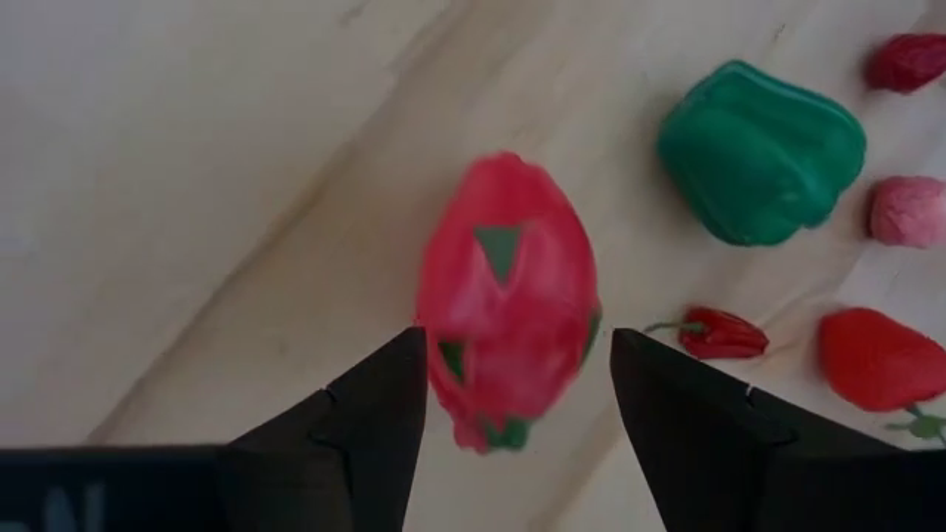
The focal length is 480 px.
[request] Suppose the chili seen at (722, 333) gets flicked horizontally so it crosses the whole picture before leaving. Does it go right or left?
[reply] left
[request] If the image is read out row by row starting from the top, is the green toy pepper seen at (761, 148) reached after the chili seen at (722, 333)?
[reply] no
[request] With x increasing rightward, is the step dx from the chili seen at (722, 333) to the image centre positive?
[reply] no
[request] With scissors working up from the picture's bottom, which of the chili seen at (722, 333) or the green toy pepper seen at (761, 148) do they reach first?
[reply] the chili
